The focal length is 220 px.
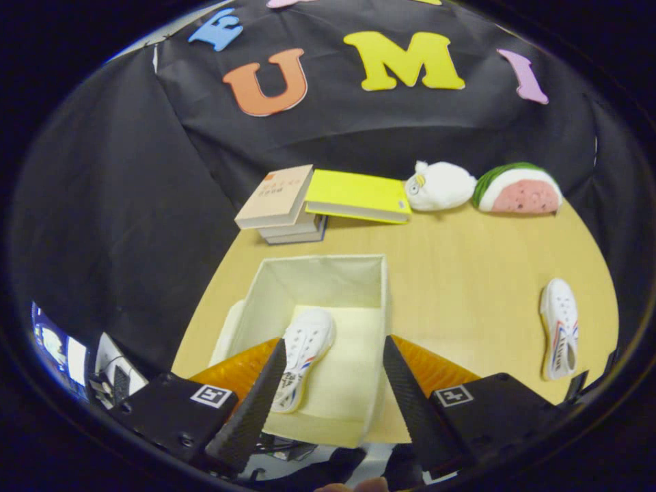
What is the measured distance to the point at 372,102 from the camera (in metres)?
0.532

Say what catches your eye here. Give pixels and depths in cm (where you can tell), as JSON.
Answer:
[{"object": "cream storage box", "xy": [372, 273], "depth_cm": 29.6}, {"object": "white plush toy", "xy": [441, 186], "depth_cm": 46.7}, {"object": "watermelon-shaped plush", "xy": [518, 189], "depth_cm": 37.0}, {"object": "box lid", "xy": [228, 328]}, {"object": "yellow book", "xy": [361, 196], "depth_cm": 52.1}]

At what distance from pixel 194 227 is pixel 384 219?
77.5 cm

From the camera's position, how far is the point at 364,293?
34.3 centimetres

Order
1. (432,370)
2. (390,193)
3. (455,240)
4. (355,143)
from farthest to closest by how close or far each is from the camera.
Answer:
(355,143) → (390,193) → (455,240) → (432,370)

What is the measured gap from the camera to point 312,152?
71.8 centimetres

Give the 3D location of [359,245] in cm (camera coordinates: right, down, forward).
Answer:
(7.4, -0.1, 52.2)

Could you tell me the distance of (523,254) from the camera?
347mm

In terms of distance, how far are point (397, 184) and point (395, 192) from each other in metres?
0.056

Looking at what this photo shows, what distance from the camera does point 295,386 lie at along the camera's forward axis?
9.58 inches

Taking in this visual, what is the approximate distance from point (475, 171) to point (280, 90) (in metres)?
0.749

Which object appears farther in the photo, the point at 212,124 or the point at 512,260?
the point at 212,124

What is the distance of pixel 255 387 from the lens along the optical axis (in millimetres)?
82

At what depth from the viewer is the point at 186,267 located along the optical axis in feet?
2.622

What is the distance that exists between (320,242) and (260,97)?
0.631 meters

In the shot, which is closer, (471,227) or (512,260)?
(512,260)

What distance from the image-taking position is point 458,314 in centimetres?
32.5

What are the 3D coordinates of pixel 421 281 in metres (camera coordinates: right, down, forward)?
(0.185, 0.080, 0.406)
